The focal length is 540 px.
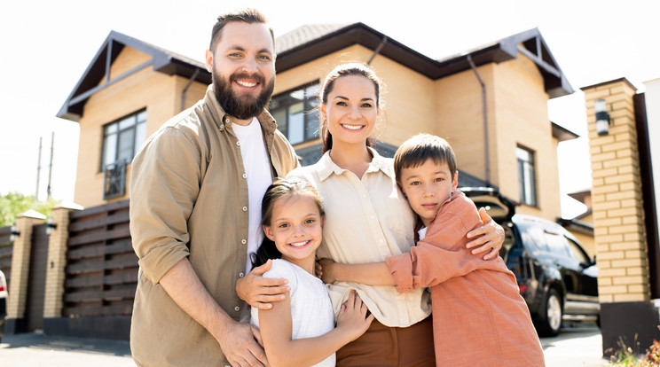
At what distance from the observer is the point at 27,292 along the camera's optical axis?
14.3 meters

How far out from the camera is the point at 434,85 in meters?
16.7

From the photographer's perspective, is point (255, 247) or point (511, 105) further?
point (511, 105)

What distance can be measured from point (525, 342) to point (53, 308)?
12752 millimetres

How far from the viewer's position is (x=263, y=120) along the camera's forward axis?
293 centimetres

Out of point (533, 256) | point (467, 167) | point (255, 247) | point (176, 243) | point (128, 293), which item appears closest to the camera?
point (176, 243)

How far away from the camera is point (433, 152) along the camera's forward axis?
275 centimetres

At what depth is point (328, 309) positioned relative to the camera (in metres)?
2.44

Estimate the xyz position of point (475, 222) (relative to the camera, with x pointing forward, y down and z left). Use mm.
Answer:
(2600, 189, -699)

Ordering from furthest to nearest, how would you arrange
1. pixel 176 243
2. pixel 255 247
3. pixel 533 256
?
1. pixel 533 256
2. pixel 255 247
3. pixel 176 243

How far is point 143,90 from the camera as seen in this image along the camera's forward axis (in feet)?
57.9

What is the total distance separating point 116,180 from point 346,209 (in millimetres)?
16750

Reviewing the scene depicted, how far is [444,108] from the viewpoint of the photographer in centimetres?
1644

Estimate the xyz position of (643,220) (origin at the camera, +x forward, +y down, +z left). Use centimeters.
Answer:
(704, 48, -407)

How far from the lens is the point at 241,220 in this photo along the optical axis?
250cm

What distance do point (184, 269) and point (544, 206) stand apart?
1716 cm

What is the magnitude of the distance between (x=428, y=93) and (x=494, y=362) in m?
14.6

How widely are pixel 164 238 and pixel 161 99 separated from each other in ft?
50.8

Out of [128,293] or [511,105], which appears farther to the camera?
[511,105]

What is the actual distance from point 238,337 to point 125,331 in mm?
9536

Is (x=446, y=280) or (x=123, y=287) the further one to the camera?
(x=123, y=287)

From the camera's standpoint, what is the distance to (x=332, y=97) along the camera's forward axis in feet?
9.39

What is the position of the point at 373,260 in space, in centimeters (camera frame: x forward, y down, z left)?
(258, 37, -21)
